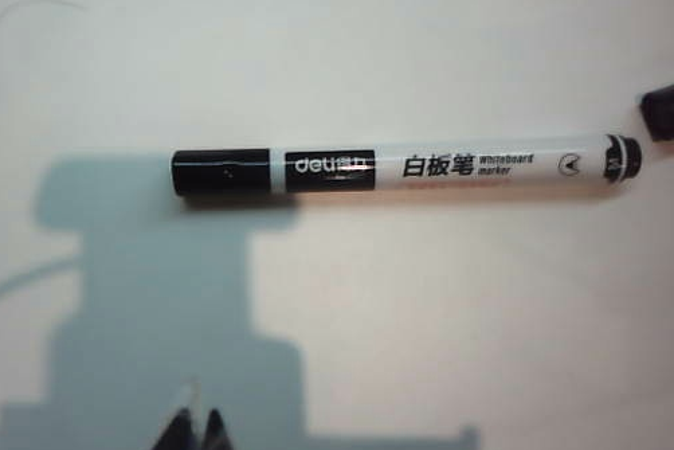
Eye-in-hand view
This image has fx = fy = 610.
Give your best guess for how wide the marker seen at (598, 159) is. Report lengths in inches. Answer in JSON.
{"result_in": 0.5}
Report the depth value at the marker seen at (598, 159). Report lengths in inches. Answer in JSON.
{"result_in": 7.3}
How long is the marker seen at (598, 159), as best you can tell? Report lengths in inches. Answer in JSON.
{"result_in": 5.6}
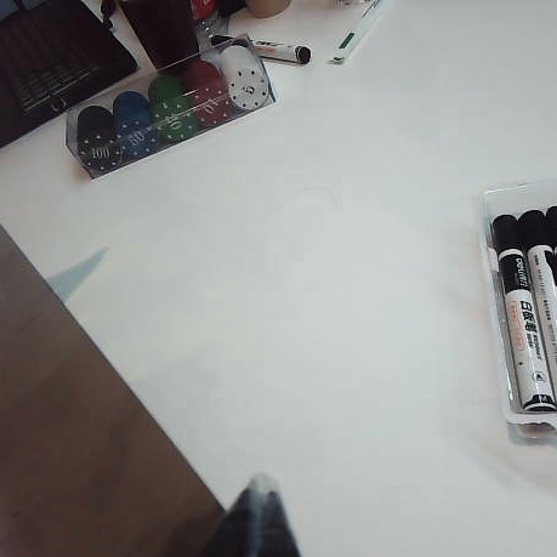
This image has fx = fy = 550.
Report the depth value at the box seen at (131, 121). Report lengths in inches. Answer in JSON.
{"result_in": 20.9}
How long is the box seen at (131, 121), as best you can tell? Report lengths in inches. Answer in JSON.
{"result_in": 8.1}
